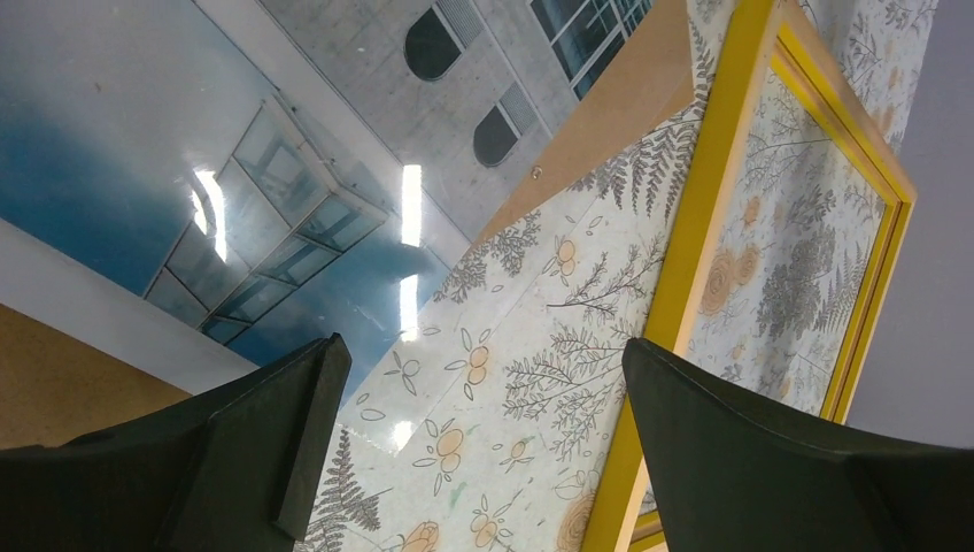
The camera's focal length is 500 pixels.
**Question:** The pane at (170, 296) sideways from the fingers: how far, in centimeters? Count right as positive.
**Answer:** -7.7

